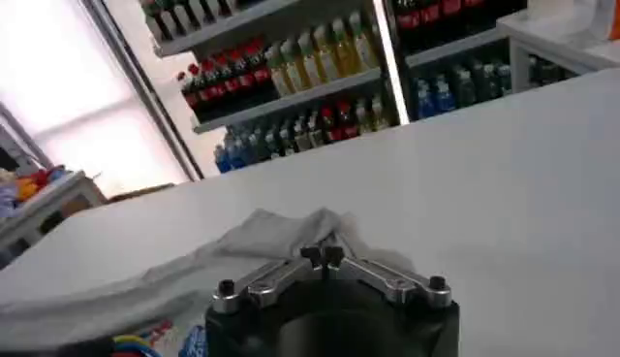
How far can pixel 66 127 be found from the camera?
7.938 ft

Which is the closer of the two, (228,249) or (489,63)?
(228,249)

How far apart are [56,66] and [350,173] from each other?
2537mm

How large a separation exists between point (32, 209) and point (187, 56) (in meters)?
1.19

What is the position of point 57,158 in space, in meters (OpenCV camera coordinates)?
(-2.110, -0.214, 2.615)

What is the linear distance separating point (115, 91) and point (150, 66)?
1.258 feet

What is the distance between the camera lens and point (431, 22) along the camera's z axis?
114.6 cm

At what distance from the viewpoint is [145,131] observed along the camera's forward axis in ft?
7.56

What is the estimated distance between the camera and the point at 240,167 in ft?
5.17

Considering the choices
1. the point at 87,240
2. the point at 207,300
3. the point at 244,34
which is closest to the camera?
the point at 207,300

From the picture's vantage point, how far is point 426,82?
4.435ft

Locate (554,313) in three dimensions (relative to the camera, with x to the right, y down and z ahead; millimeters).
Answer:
(177, 95, 233)

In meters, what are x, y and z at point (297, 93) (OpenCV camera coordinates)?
(-0.065, -0.376, 1.329)

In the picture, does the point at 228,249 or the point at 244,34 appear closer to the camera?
the point at 228,249

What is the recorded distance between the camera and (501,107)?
509 mm

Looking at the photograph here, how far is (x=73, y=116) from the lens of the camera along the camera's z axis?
92.47 inches

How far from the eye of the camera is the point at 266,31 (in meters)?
1.52

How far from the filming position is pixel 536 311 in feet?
0.78

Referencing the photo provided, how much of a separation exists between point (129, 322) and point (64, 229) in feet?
1.76

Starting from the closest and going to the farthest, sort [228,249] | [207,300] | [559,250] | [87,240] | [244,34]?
[559,250], [207,300], [228,249], [87,240], [244,34]

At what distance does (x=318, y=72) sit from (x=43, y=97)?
2.23m

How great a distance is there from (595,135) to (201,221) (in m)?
0.56

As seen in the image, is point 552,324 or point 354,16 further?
point 354,16
